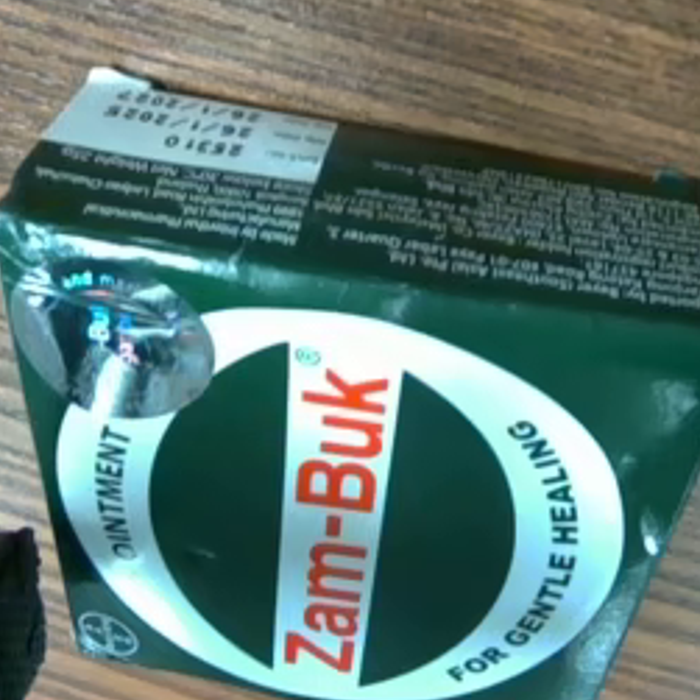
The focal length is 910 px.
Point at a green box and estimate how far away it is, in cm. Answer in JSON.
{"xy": [380, 336], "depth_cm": 7.2}
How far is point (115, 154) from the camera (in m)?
0.079
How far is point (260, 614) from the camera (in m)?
0.089
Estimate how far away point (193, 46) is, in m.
0.088
